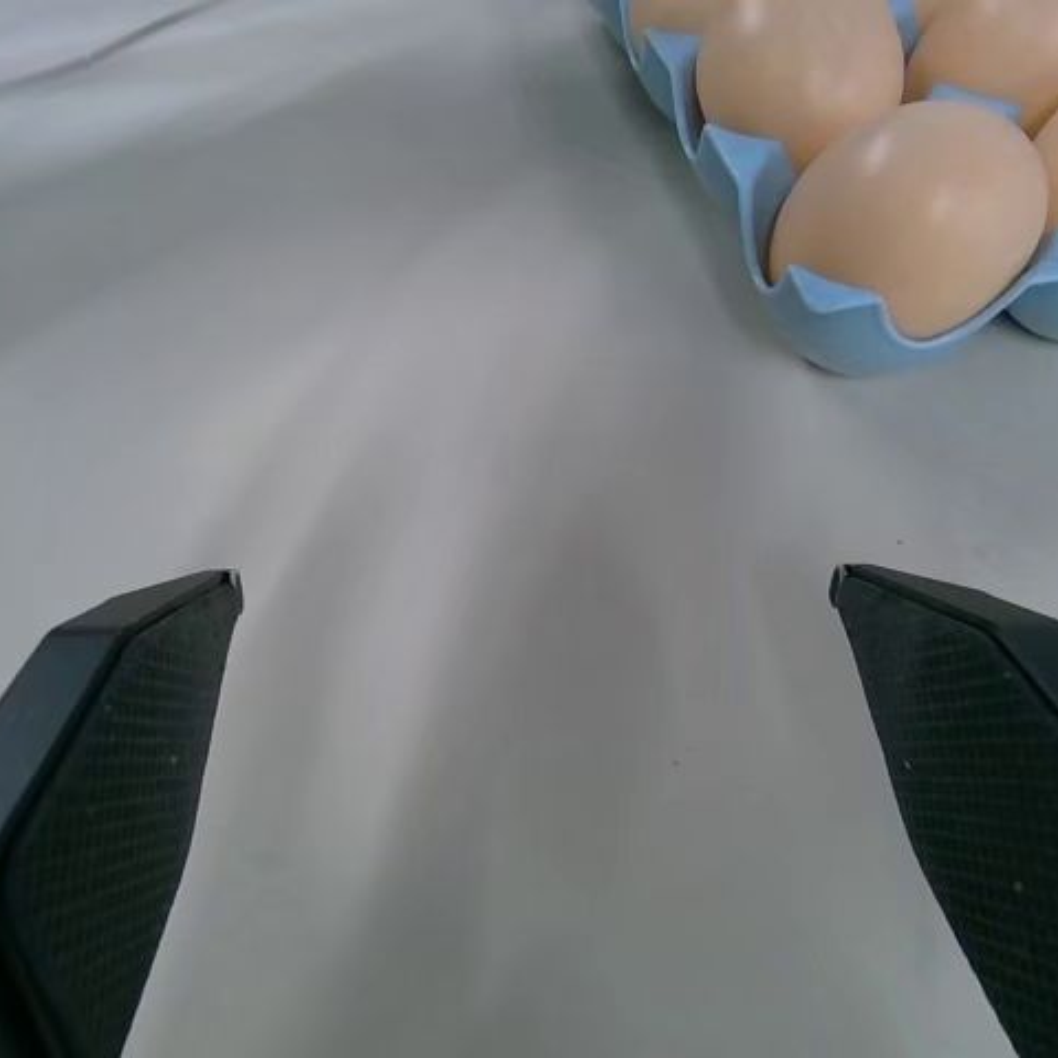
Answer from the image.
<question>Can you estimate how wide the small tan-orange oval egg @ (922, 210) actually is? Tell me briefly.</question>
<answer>About 40 mm, judging by the image.</answer>
